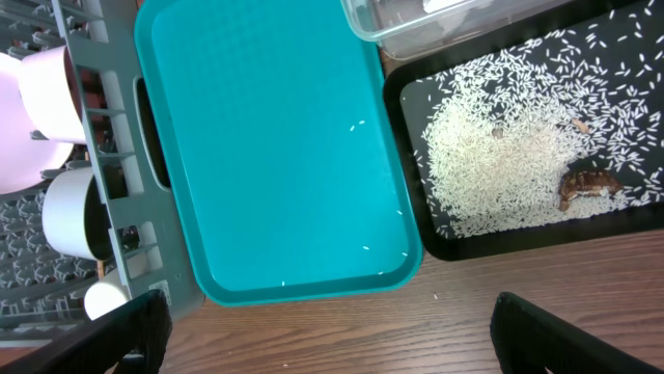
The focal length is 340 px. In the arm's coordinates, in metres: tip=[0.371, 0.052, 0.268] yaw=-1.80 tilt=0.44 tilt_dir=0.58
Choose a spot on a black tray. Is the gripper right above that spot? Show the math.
Black tray: at (635, 219)
Going straight down, the gripper lands at: (415, 189)
Offset right in the picture: about 0.181 m
Offset up in the picture: about -0.015 m
Picture right, in the arm's axes = (cos(yaw), sin(yaw)) = (cos(-1.80), sin(-1.80)) = (-0.227, -0.974)
Picture up, in the arm's axes = (-sin(yaw), cos(yaw)) = (0.974, -0.227)
Move = offset right * picture right + offset up * picture up = 0.181 * (-0.227, -0.974) + (-0.015) * (0.974, -0.227) = (-0.056, -0.173) m
Target = tip + move = (0.371, 0.052) + (-0.056, -0.173) = (0.315, -0.121) m
Distance to move = sqrt((-0.056)^2 + (-0.173)^2) = 0.182 m
Lined up (within 0.02 m)? 0.182 >= 0.02, so no
